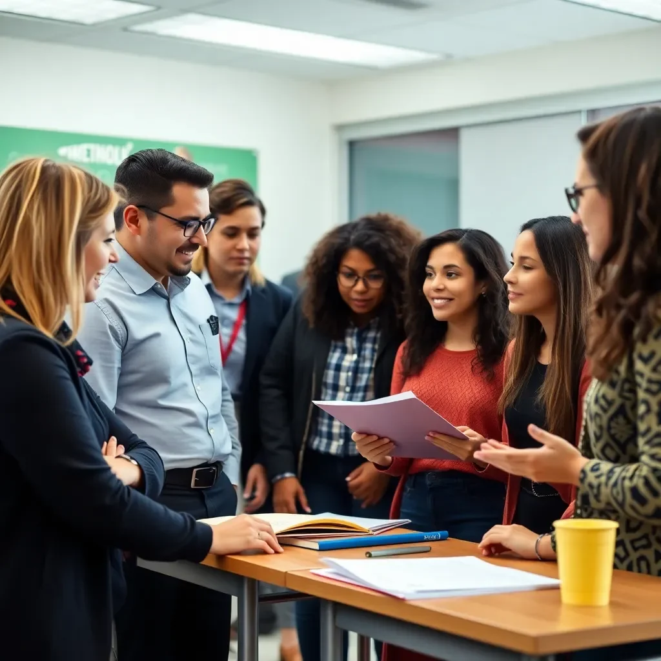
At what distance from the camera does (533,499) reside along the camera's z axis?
8.41 feet

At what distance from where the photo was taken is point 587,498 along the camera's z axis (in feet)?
5.78

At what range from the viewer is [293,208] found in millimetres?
6680

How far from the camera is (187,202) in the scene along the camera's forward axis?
286cm

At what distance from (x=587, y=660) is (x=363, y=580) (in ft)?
1.50

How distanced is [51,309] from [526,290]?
125cm

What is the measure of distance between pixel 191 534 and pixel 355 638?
2.63 metres

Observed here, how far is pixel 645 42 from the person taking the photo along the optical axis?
17.3 ft

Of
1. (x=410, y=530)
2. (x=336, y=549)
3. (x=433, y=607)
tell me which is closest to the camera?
(x=433, y=607)

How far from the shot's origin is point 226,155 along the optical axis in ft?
20.6

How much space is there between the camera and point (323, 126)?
6859 millimetres

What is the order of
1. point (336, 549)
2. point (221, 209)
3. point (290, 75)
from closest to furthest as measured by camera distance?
point (336, 549) < point (221, 209) < point (290, 75)

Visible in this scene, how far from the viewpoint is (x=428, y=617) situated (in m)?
1.70

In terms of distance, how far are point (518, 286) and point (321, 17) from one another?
9.29ft

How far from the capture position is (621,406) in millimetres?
1794

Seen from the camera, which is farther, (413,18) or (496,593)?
(413,18)

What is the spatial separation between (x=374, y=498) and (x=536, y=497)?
0.89 metres

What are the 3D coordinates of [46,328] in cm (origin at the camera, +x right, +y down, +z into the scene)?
(-48, 0, 180)

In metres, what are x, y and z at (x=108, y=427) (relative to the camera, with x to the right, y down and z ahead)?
(-0.45, 0.20, 2.19)

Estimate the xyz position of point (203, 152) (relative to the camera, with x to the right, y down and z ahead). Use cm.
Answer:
(-74, -103, 620)

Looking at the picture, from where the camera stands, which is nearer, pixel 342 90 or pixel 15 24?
pixel 15 24

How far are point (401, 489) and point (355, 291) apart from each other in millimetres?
748

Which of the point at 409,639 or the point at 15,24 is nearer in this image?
the point at 409,639
